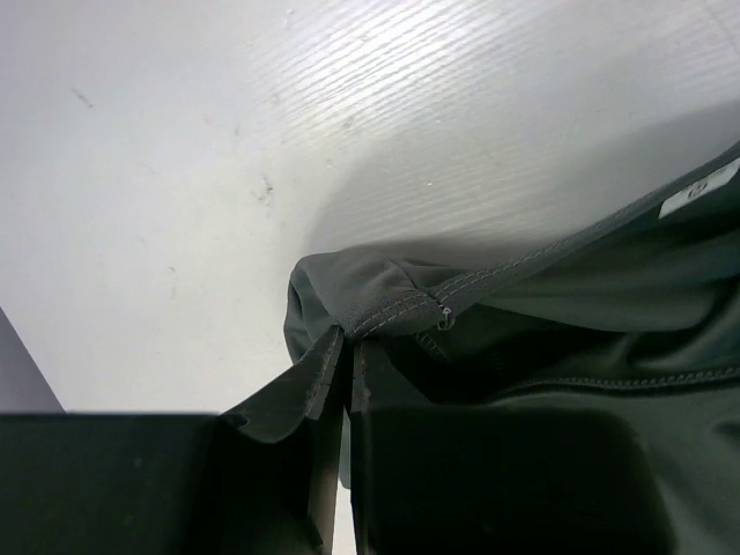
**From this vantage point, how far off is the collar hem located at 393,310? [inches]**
5.6 inches

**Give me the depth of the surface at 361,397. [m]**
0.087 meters

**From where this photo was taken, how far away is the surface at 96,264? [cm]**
31.9 centimeters

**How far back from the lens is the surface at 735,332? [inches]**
7.6 inches

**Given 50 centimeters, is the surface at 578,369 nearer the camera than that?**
Yep

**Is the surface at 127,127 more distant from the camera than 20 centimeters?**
Yep

